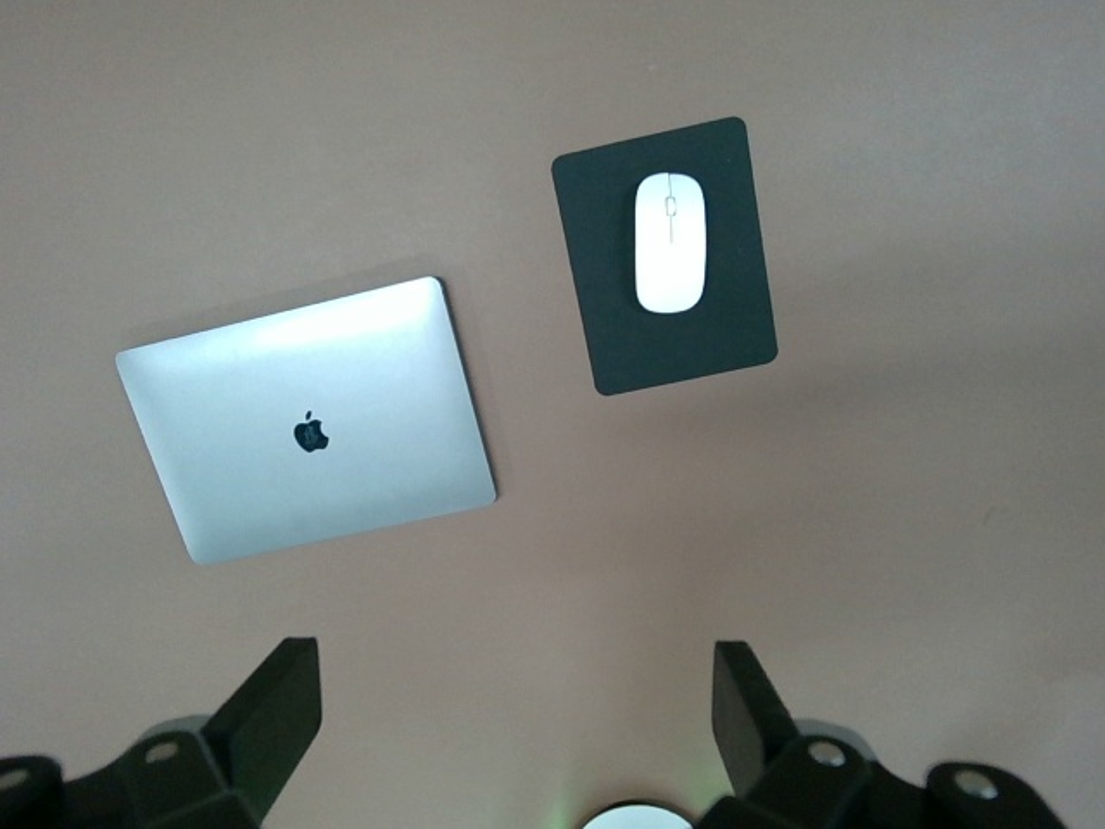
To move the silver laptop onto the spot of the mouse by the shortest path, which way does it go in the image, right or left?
Right.
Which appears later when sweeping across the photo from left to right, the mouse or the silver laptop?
The mouse.
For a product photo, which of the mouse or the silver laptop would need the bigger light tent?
The silver laptop.
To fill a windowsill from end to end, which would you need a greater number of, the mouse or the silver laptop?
The mouse.
